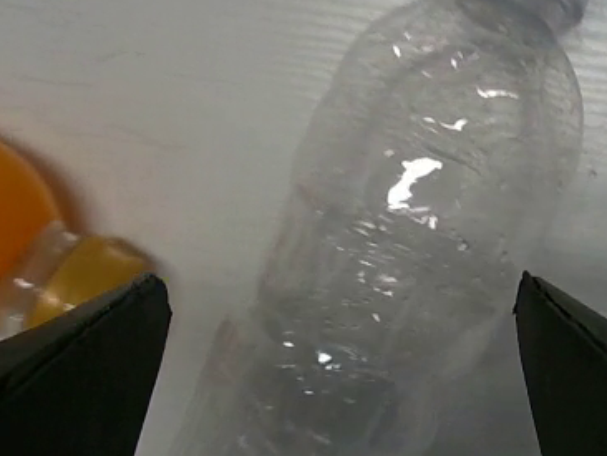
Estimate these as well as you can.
whether the spot at (466, 292) is farther from the viewer than the spot at (87, 141) nope
When you look at this picture and think about how far things are from the camera, which would you say is nearer, the spot at (476, 42) or the spot at (90, 45)? the spot at (476, 42)
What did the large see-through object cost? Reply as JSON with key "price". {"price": "can't tell from the photo"}
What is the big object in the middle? A clear plastic bottle
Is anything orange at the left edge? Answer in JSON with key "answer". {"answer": "yes"}
